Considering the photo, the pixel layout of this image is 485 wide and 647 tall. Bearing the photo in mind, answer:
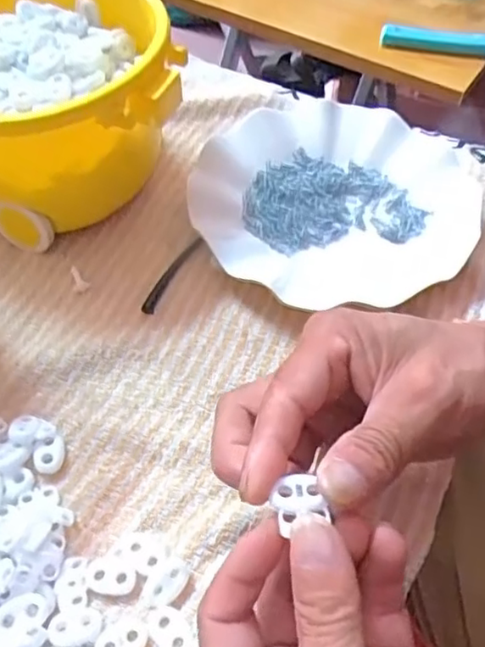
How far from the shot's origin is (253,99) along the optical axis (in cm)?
49.0

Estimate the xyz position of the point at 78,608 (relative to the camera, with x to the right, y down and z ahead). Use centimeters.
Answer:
(-7.2, 12.5, 27.1)

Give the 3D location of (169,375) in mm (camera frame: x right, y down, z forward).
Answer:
(-41, 29, 348)

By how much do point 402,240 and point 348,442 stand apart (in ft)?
0.685

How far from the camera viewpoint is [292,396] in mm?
242

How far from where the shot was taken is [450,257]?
38.2 centimetres

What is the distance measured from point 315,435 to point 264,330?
95mm

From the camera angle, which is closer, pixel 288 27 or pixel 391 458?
pixel 391 458

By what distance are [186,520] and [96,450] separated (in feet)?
0.198

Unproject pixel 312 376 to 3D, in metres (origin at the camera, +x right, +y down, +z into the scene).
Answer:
(0.028, 0.021, 0.247)

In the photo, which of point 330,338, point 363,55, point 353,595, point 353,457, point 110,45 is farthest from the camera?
point 363,55

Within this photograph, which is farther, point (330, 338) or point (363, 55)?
point (363, 55)

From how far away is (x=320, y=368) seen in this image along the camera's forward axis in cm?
24.8

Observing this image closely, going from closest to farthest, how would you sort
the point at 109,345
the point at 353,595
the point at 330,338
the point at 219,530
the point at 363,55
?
the point at 353,595
the point at 330,338
the point at 219,530
the point at 109,345
the point at 363,55

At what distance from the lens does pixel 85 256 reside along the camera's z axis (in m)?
0.394

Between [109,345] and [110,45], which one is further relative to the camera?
[110,45]

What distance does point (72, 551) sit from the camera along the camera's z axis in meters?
0.289

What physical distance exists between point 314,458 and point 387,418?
0.062 m

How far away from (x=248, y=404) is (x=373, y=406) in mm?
52

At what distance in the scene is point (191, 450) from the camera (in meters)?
0.321

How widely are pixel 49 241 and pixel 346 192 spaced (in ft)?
0.654

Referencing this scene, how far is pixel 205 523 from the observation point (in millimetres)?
296

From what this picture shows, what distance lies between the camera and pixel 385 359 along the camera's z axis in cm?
25.2
